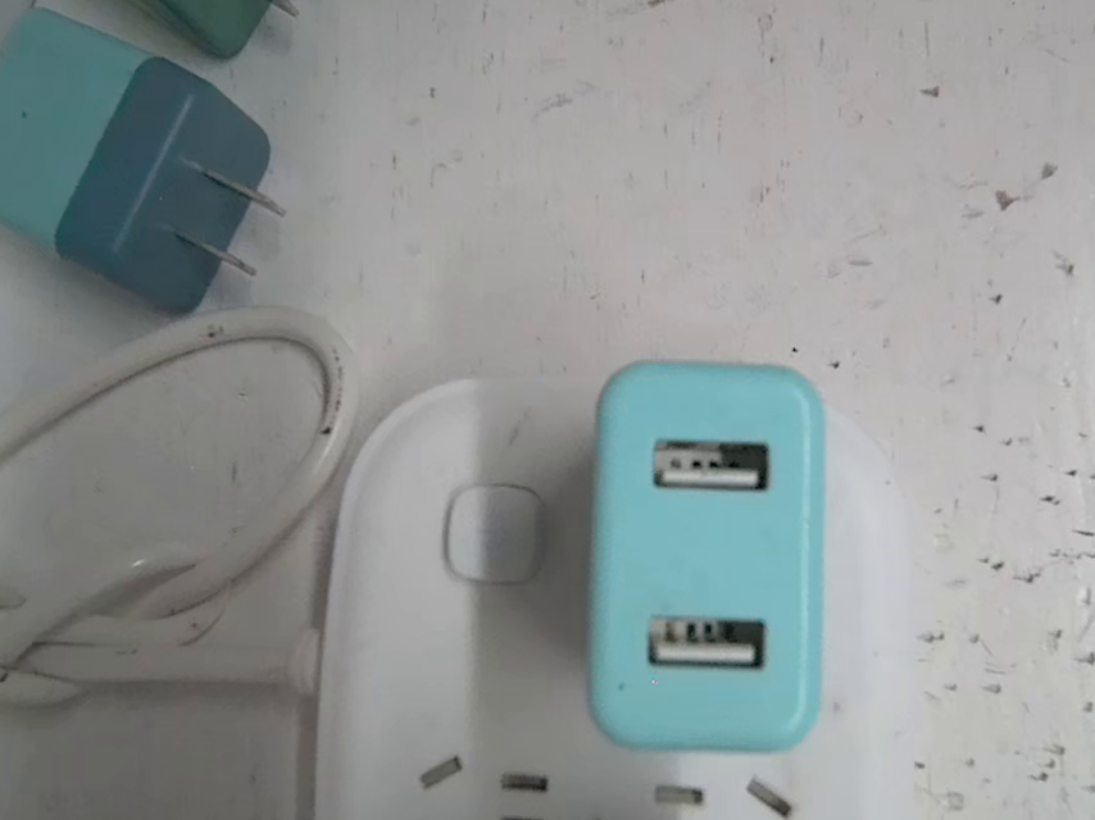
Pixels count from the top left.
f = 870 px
**Assuming they are the same real size, which would fill less of this camera's frame, the light blue charger at column 704, row 552 or the white rounded socket hub?**
The white rounded socket hub.

**Imagine walking toward the camera from a point far beyond both objects along its line of sight. Which would you reach first, the light blue charger at column 704, row 552 or the white rounded socket hub?**
The white rounded socket hub.

**If this photo were rotated 180 degrees, would the teal charger at column 105, row 155 end up left of centre?**
No.

**Reading the image from its top edge downward, does the white rounded socket hub come after the light blue charger at column 704, row 552?**
Yes.

**If a crop box centered on the light blue charger at column 704, row 552 were slid until it was centered on the white rounded socket hub, would it slide left or right?**
Left.

**If a divider were set up midway between the teal charger at column 105, row 155 and the white rounded socket hub, which compartment would the teal charger at column 105, row 155 end up in, from the camera's view: left or right?**
Left.

